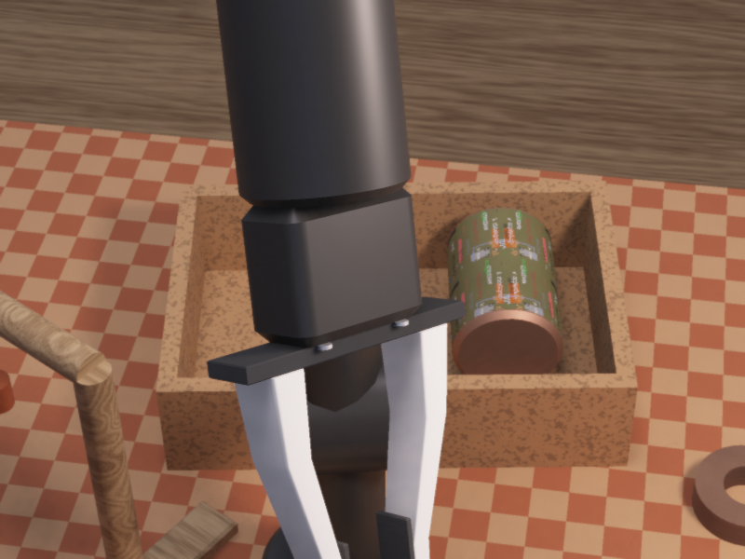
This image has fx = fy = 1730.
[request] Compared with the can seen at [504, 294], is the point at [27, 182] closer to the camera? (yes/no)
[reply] no
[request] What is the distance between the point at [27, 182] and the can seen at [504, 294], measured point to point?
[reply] Approximately 0.421 meters.
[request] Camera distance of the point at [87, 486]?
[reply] Roughly 1.123 meters from the viewpoint.
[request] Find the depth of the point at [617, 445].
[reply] 1.116 meters from the camera.
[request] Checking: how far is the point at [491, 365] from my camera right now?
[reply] It's 1.157 meters away.
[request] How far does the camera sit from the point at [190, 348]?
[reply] 1.167 meters, roughly.
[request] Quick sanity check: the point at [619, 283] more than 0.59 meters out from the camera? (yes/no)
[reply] yes
